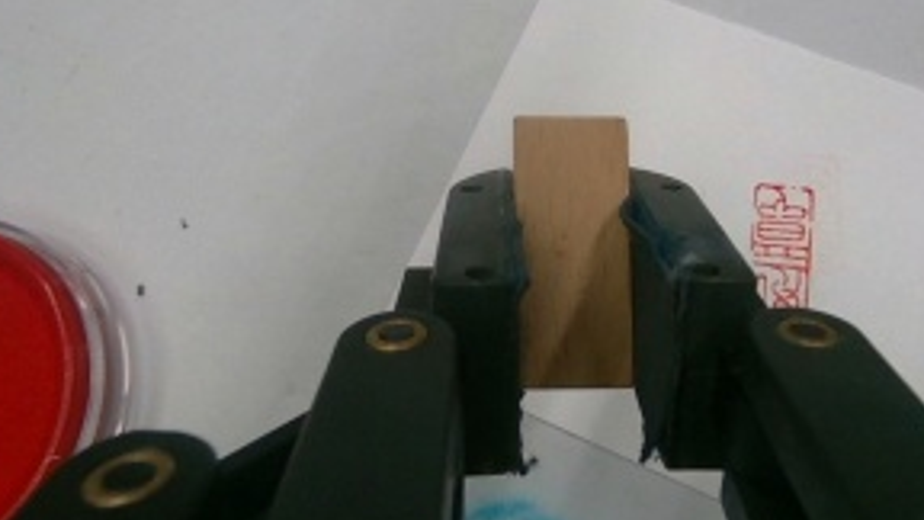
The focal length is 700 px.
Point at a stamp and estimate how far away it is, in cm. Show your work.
Pixel: (787, 203)
Endpoints: (752, 245), (813, 245)
Apparent size = 813 - 752 = 61 px
Actual size: about 1.3 cm
Depth = focal length * actual size / apparent size = 700 * 1.3 / 61 = 14.9 cm
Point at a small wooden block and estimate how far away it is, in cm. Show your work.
Pixel: (569, 149)
Endpoints: (570, 119), (576, 385)
Apparent size = sqrt((576 - 570)^2 + (385 - 119)^2) = 266 px
Actual size: about 3.9 cm
Depth = focal length * actual size / apparent size = 700 * 3.9 / 266 = 10.3 cm
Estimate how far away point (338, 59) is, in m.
0.170
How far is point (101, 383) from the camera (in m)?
0.146
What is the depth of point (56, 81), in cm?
17.5
